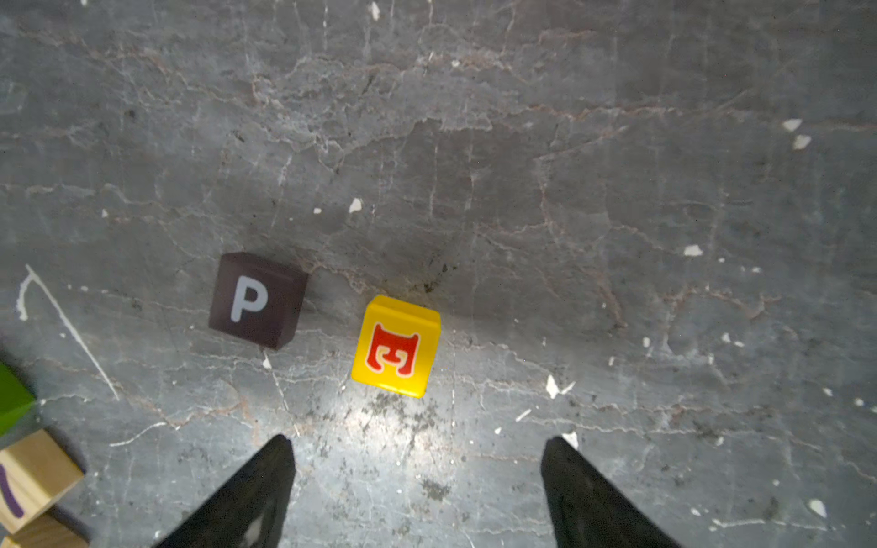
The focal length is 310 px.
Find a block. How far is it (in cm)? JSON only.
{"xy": [400, 334], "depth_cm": 11.4}
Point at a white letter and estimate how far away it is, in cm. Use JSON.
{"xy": [245, 282], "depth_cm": 12.0}
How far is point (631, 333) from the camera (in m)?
0.129
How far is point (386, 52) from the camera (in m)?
0.120
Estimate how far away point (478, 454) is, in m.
0.139
